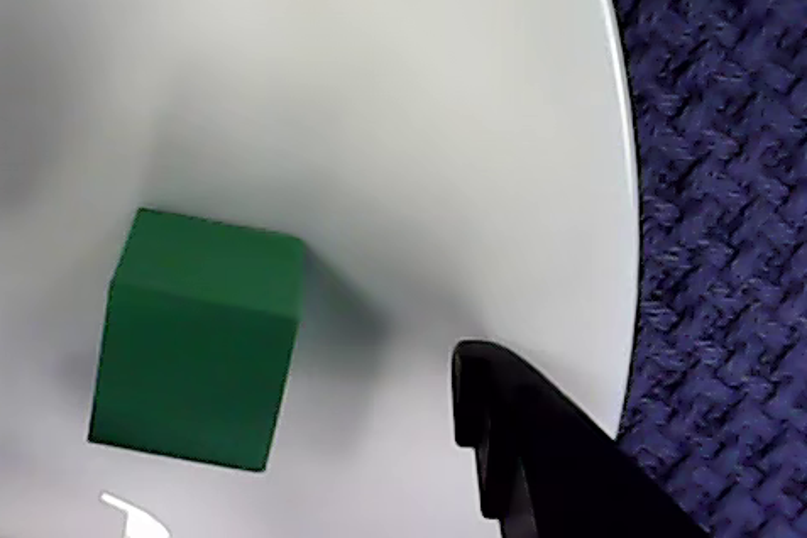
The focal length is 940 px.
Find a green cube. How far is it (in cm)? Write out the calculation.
Pixel: (207, 295)
Edge pixels: (105, 323), (290, 356)
Apparent size = √((290 − 105)² + (356 − 323)²) = 188 px
Physical size ≈ 2.0 cm
Distance from the camera = focal length × physical size ÷ apparent size = 940 × 2.0 ÷ 188 = 10.0 cm
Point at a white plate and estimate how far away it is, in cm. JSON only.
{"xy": [308, 9], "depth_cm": 10.5}
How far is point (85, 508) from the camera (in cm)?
12.5
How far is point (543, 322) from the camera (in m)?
0.122
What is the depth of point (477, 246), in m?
0.117
